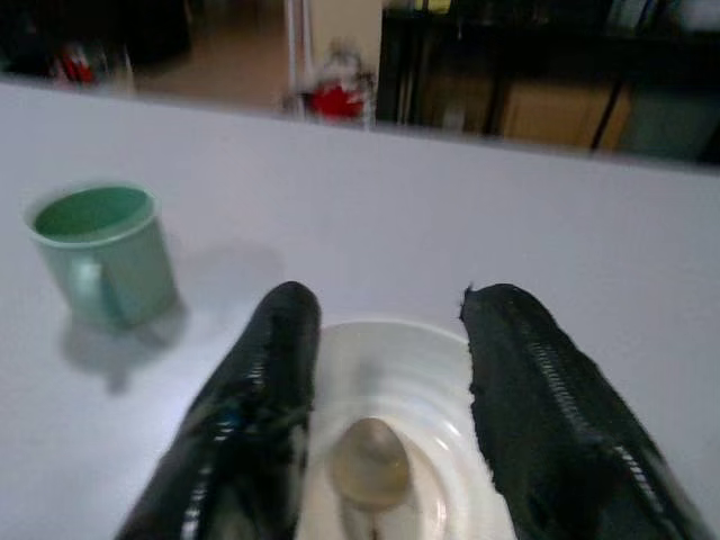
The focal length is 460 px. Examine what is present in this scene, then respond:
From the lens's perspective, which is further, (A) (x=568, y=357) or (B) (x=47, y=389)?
(B) (x=47, y=389)

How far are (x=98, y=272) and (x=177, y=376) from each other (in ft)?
0.267

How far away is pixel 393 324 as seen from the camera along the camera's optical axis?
0.255 m

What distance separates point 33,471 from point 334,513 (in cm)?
16.4

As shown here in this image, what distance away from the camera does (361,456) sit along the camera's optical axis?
225 mm

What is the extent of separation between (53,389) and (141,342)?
2.20 inches

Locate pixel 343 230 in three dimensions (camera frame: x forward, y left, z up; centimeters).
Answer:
(42.5, 1.7, 3.3)

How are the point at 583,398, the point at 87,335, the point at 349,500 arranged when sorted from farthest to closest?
the point at 87,335 > the point at 349,500 > the point at 583,398

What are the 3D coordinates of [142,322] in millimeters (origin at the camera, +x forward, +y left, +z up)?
(324, 158, -41)

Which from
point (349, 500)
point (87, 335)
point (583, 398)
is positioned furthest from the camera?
point (87, 335)

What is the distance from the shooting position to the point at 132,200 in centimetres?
33.4

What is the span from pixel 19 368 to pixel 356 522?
235mm

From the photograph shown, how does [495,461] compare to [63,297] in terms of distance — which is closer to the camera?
[495,461]

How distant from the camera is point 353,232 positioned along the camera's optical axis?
1.386 ft

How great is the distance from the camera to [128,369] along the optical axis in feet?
0.966

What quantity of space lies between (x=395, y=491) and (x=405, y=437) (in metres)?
0.029

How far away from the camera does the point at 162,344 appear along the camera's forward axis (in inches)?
12.22

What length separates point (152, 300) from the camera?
330mm

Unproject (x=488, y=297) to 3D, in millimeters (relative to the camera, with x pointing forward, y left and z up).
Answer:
(88, -24, -6)

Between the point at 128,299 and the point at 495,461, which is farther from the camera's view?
the point at 128,299

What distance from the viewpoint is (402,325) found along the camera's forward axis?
25.5 cm

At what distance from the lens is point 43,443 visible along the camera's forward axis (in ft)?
0.832

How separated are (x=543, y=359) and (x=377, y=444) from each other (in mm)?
178
